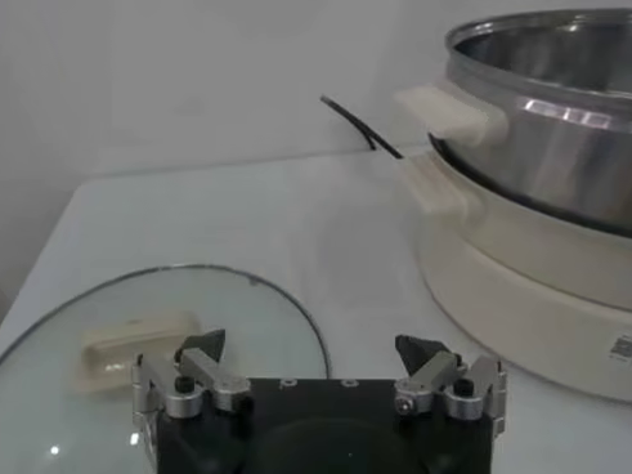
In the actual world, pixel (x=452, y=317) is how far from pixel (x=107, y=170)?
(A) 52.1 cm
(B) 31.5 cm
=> (A) 52.1 cm
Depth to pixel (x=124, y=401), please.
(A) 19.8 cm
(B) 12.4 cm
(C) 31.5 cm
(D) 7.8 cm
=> (C) 31.5 cm
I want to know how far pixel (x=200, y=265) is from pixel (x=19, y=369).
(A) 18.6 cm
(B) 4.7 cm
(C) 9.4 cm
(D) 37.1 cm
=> (A) 18.6 cm
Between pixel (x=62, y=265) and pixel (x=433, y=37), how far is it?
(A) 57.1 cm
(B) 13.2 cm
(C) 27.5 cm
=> (A) 57.1 cm
